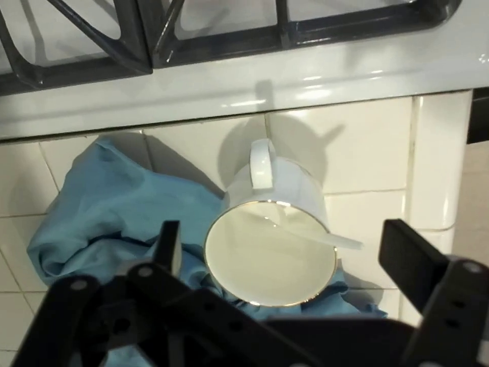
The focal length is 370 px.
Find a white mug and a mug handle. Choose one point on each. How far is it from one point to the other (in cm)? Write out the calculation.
White mug: pixel (270, 251), depth ≈ 29.3 cm
Mug handle: pixel (263, 153), depth ≈ 23.5 cm
Offset across the image ≈ 7.3 cm
Depth offset = 29.3 − 23.5 = 5.8 cm
Total distance = √(offset across the image² + depth offset²) = √(7.3² + 5.8²) = 9.3 cm
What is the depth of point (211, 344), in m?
0.08
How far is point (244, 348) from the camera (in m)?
0.08
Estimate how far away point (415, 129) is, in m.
0.29
